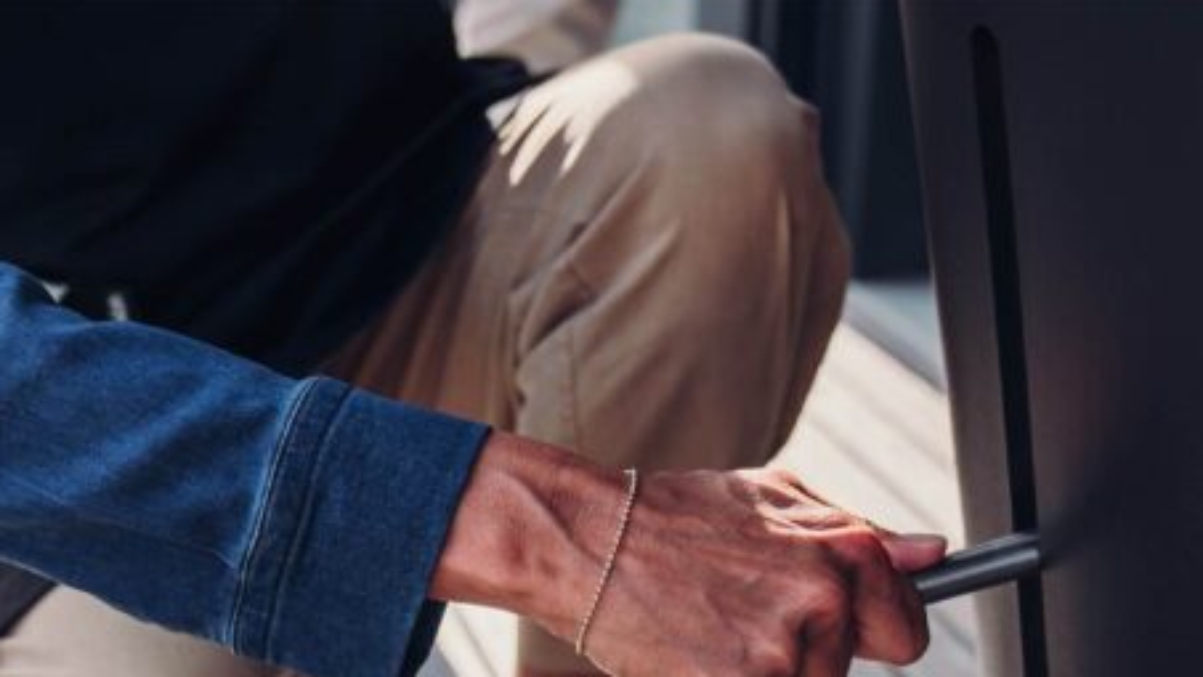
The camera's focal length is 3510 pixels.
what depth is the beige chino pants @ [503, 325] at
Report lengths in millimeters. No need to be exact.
1535 millimeters
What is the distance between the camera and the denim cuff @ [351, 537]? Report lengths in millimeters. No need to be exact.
1182 millimeters
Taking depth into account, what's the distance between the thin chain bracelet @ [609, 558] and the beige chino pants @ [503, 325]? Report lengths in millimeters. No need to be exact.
377 millimeters
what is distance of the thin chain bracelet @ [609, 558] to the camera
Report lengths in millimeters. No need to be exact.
1182 millimeters
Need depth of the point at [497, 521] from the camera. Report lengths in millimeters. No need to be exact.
1185 millimeters
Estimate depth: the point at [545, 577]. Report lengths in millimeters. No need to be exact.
1185 millimeters
